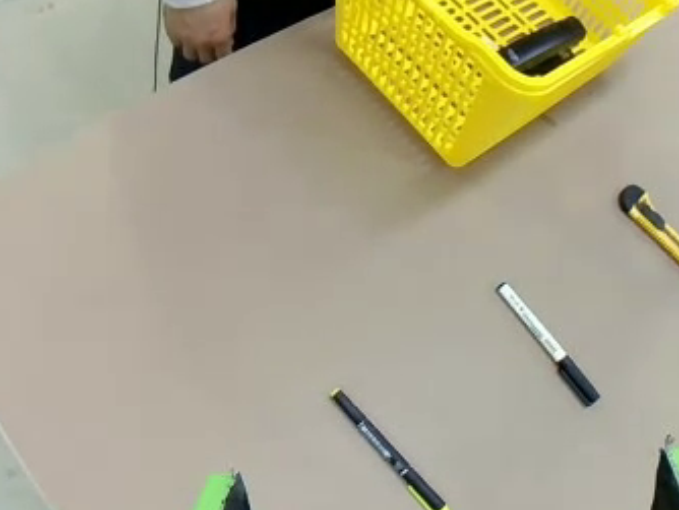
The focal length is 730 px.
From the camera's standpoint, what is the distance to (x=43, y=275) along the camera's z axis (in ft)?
1.937

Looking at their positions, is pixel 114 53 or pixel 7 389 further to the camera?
pixel 114 53

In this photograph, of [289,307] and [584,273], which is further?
[584,273]

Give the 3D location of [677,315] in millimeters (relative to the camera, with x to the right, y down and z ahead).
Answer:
(342, 61, 687)

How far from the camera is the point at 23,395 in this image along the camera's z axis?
547mm

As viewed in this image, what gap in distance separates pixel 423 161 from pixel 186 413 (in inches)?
12.91

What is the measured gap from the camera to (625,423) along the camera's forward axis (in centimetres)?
62.8

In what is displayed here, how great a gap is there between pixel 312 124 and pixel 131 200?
187mm

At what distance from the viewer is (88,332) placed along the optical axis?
578 millimetres

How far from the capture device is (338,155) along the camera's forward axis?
2.260 ft

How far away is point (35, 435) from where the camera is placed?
1.760 feet

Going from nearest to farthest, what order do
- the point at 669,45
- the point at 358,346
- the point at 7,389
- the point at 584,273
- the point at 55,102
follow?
the point at 7,389 < the point at 358,346 < the point at 584,273 < the point at 669,45 < the point at 55,102

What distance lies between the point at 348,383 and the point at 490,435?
13.1 cm

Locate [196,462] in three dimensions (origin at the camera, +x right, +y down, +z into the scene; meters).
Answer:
(-0.114, 0.160, 0.552)

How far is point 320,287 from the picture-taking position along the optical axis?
63.1 centimetres

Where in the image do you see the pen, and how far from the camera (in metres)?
(391, 450), 0.574 metres

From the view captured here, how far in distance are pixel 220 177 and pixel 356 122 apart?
0.482 feet

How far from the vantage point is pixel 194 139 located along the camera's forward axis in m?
0.668
